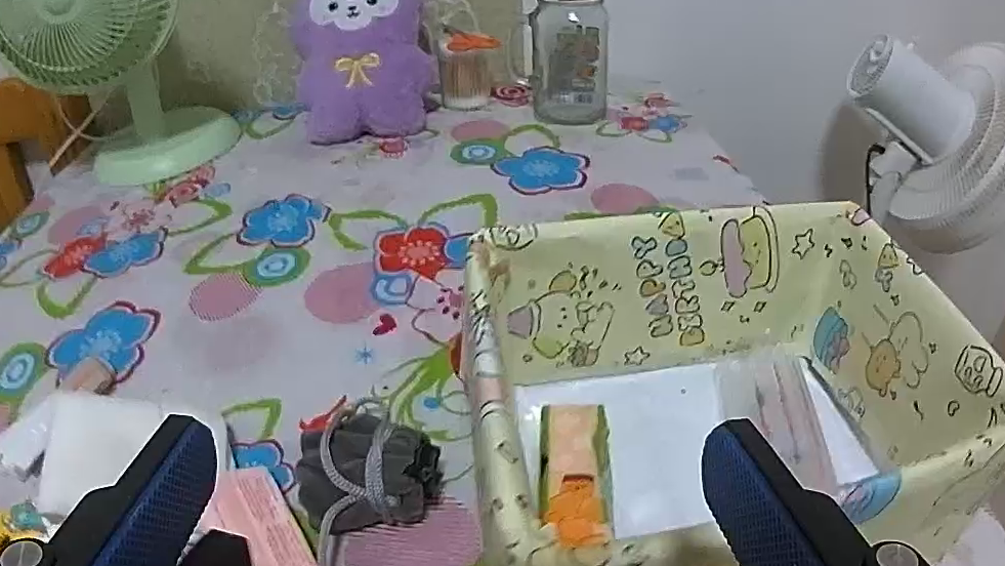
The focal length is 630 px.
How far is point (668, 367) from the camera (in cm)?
29.7
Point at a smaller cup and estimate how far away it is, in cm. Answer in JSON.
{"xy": [464, 66], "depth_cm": 64.0}
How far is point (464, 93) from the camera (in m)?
0.663
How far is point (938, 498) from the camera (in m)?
0.147
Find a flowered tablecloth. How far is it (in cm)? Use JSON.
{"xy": [280, 286], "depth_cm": 41.2}
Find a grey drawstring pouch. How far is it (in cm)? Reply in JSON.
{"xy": [377, 466], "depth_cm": 24.2}
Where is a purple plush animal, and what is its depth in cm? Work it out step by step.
Pixel: (362, 50)
Edge pixels: (296, 49), (423, 36)
Size in pixels = √((423 - 296)² + (49 - 36)²) = 128 px
Real size ≈ 12.9 cm
Depth = focal length × real size / size in pixels = 630 × 12.9 / 128 = 63.5 cm
